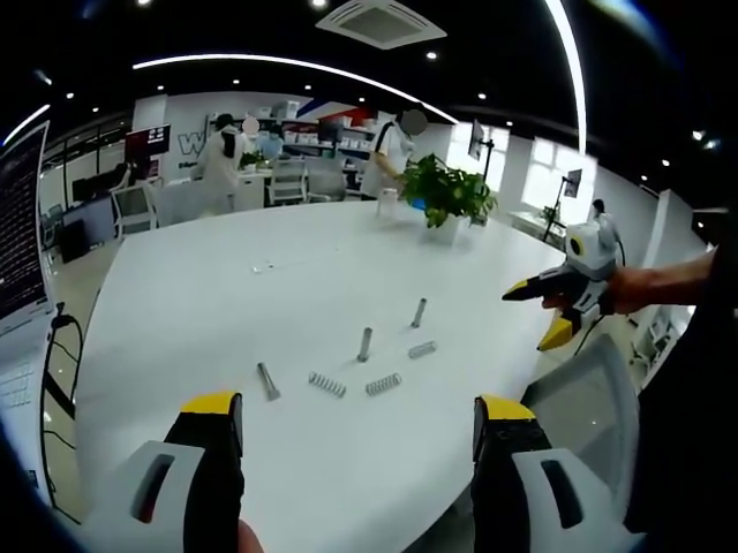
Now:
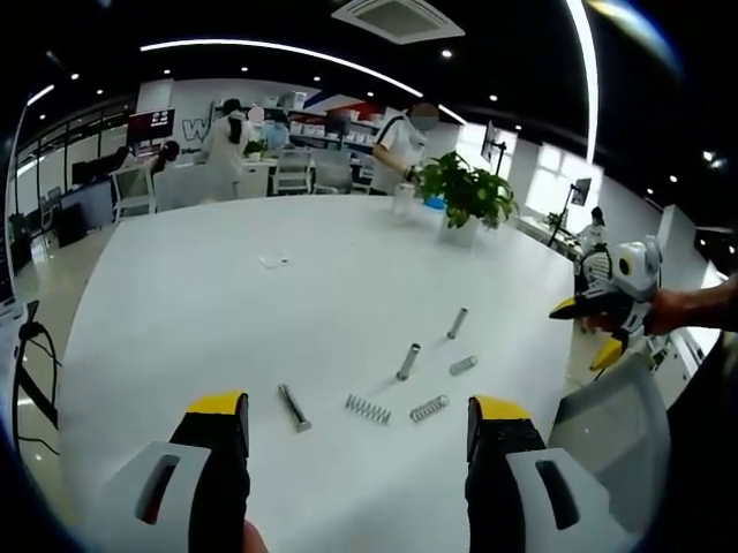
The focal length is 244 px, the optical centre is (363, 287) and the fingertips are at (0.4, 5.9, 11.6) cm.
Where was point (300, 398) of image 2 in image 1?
[273, 374]
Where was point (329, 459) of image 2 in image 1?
[292, 422]
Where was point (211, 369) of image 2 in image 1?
[206, 356]
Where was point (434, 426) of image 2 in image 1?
[388, 400]
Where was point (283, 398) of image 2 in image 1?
[260, 374]
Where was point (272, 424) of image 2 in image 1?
[250, 394]
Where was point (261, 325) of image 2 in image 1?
[248, 319]
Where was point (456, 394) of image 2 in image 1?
[411, 374]
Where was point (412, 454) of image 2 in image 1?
[364, 422]
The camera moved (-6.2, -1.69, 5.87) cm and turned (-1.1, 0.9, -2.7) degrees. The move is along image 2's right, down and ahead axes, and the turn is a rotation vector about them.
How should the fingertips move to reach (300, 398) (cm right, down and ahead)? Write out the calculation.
Same point in image 1: (273, 374)
Lens distortion: too large to triangulate
Estimated depth ≈ 25.0 cm
Right of the camera ≈ -7.1 cm
Down from the camera ≈ 12.6 cm
From the fingertips = (right, down, depth) − fingertips = (-7.1, 12.6, 25.0) − (0.4, 5.9, 11.6) = (-7.5, 6.7, 13.4) cm
Between the fingers? no
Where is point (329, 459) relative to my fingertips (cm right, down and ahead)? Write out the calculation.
Same point in image 1: (292, 422)
Lens distortion: too large to triangulate
Estimated depth ≈ 19.4 cm
Right of the camera ≈ -3.3 cm
Down from the camera ≈ 16.8 cm
From the fingertips = (right, down, depth) − fingertips = (-3.3, 16.8, 19.4) − (0.4, 5.9, 11.6) = (-3.7, 10.9, 7.8) cm
Between the fingers? no
